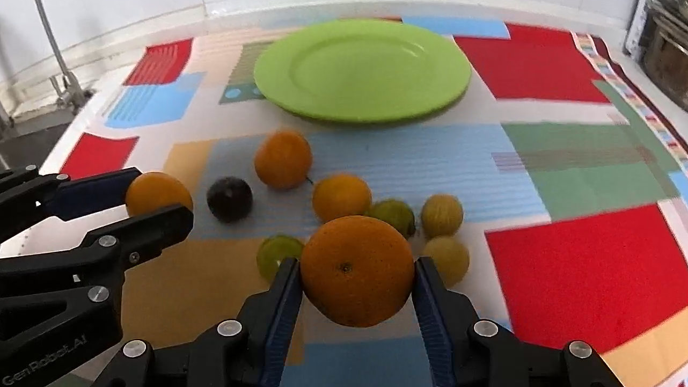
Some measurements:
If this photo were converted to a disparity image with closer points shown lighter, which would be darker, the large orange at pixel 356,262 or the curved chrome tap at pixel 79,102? the curved chrome tap
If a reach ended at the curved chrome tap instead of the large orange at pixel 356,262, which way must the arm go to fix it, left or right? right
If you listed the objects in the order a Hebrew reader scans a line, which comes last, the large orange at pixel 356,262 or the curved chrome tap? the curved chrome tap
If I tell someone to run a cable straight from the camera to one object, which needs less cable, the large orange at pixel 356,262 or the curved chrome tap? the large orange
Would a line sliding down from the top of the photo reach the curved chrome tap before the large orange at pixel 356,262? yes
